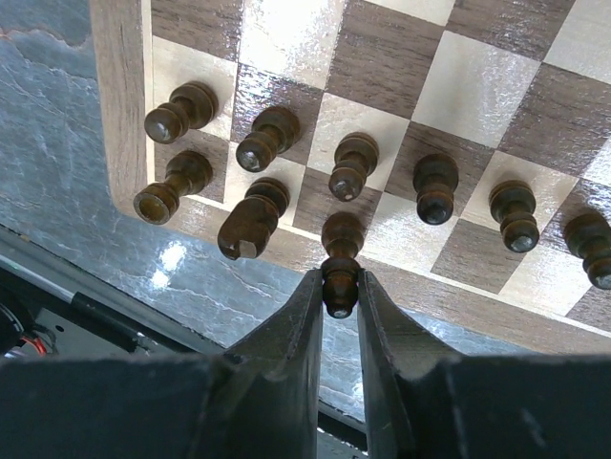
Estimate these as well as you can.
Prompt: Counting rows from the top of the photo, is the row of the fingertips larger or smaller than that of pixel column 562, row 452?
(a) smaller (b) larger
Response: a

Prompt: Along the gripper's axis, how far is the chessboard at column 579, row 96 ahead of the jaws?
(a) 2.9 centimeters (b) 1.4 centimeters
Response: a

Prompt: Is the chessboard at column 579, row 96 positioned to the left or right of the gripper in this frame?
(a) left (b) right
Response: b

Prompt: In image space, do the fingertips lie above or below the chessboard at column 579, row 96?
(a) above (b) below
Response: b

